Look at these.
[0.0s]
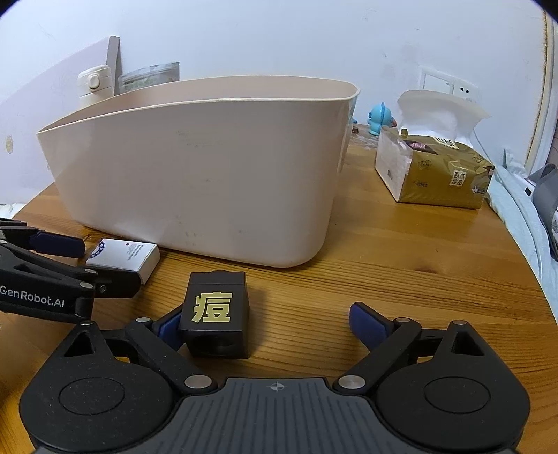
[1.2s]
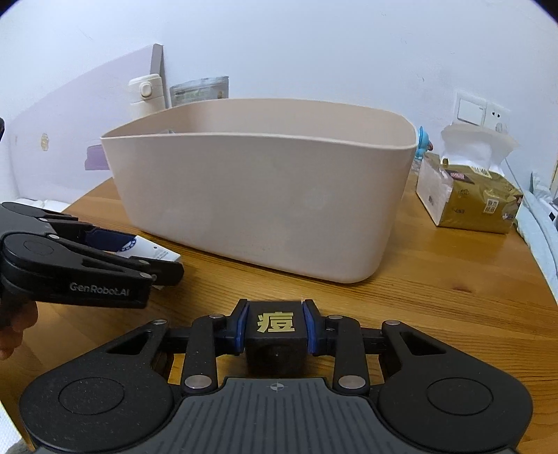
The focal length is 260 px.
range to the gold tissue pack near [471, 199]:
24.2 centimetres
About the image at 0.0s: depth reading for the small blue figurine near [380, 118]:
45.0 centimetres
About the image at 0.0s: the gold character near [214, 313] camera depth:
11.5 centimetres
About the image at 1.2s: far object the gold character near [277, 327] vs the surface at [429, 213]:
the surface at [429, 213]
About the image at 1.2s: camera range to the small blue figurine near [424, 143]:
45.7 centimetres
